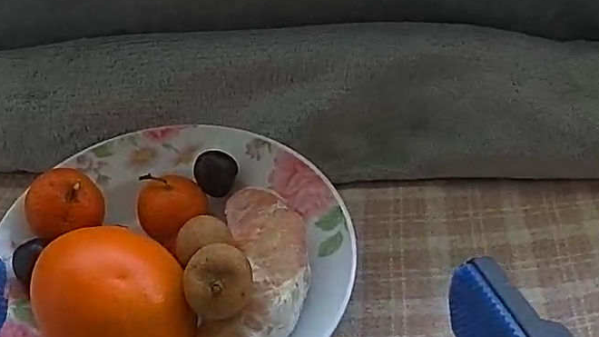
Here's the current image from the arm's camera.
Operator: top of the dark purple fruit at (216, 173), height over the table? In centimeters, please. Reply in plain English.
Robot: Measured up from the table, the highest point of the dark purple fruit at (216, 173) is at 3.8 centimetres.
